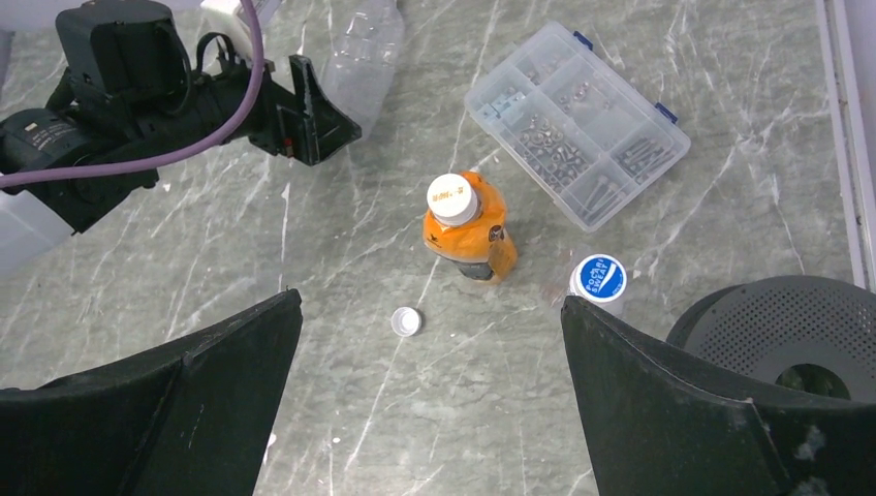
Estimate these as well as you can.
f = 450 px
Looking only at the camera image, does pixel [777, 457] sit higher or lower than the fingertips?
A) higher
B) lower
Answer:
B
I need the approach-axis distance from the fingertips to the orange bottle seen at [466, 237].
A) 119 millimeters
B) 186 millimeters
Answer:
A
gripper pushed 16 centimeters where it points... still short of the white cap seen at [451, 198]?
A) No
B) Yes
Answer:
A
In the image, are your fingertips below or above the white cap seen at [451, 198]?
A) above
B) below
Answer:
B
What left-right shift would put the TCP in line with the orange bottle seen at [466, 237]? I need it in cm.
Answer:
1.9 centimeters right
